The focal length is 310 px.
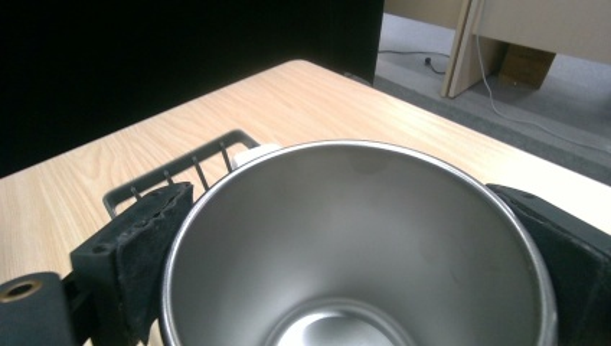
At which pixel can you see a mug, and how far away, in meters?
[360, 238], 0.101 meters

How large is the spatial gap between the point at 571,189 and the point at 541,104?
1582 mm

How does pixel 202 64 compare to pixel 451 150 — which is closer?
pixel 451 150

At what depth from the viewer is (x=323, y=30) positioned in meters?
1.283

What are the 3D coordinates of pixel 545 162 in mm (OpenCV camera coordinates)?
(244, -11, 316)

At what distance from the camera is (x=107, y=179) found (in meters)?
0.345

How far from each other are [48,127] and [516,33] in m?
1.637

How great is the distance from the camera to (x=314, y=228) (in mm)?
101

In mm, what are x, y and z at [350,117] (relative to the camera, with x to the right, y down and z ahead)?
(59, -70, 400)

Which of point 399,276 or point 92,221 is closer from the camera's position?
point 399,276

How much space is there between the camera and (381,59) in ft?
6.659

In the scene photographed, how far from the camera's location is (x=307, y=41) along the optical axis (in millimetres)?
1226

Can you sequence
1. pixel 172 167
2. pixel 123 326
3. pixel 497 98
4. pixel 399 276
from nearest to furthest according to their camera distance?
pixel 123 326, pixel 399 276, pixel 172 167, pixel 497 98

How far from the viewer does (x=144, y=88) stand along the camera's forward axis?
87.4cm

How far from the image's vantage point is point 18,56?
0.671 meters

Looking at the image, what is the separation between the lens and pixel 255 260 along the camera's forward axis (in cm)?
9.5

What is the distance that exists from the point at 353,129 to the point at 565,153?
134.0cm
